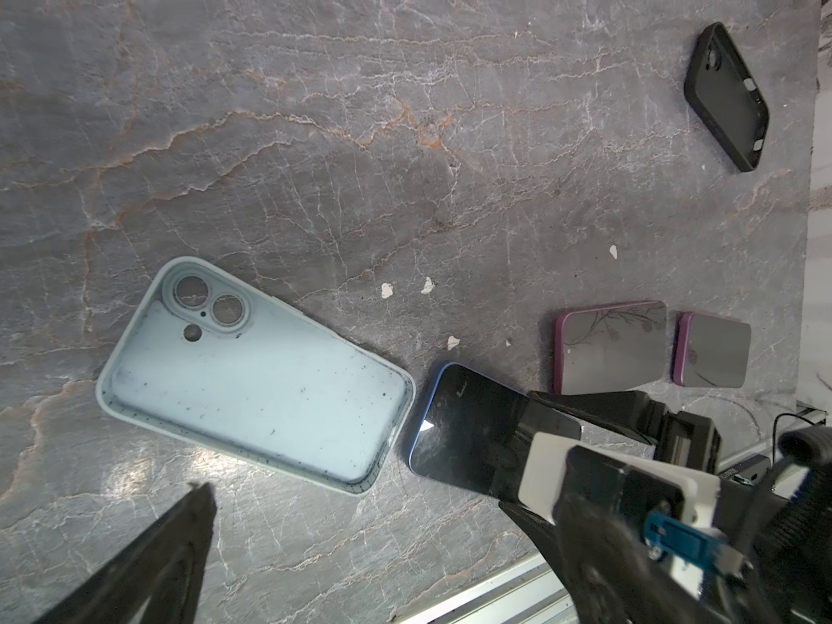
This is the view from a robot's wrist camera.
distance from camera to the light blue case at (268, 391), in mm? roughly 187 mm
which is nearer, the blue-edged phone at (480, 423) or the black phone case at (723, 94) the blue-edged phone
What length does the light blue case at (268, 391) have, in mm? roughly 153 mm
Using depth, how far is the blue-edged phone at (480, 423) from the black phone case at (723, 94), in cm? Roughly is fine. roughly 40 cm
